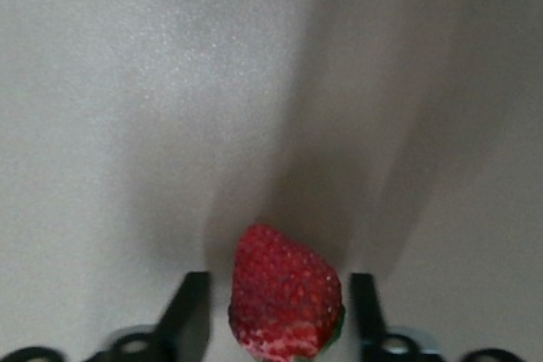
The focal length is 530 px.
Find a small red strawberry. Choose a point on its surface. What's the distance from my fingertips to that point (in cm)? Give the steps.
Where the fingertips would meet: pixel (277, 302), depth ≈ 16.4 cm
Small red strawberry: pixel (287, 311), depth ≈ 13.4 cm
Ahead = object depth - fingertip depth = 13.4 - 16.4 = -3.0 cm
Right of the fingertips ≈ 0.4 cm
Down from the fingertips ≈ -0.9 cm
Total distance = √(ahead² + right² + down²) = √((-3.0)² + 0.4² + (-0.9)²) = 3.2 cm
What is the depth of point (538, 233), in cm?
15.2
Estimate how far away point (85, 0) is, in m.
0.136
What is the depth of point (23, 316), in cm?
16.1
